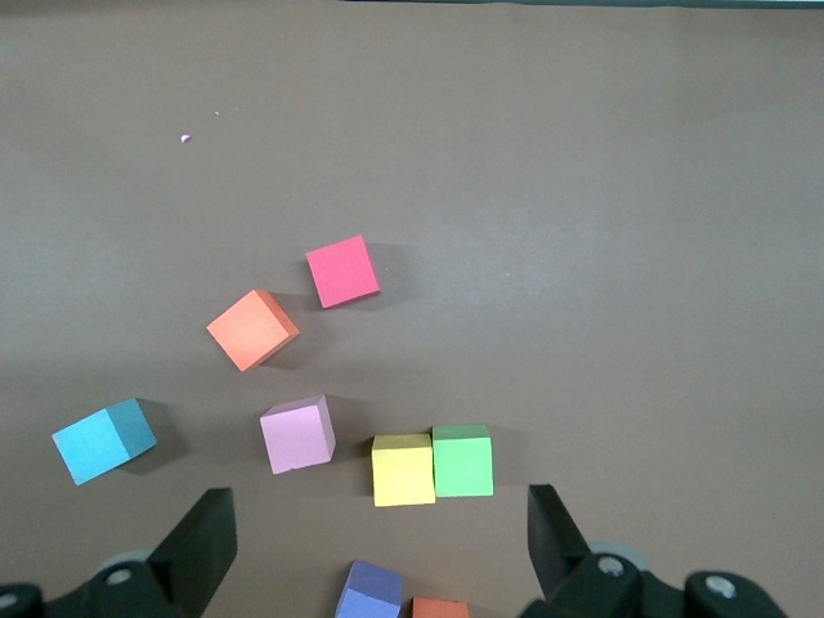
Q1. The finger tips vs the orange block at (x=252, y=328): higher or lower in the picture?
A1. Lower.

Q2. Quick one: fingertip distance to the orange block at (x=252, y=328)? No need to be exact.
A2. 37cm.

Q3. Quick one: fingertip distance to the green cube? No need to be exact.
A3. 36cm.

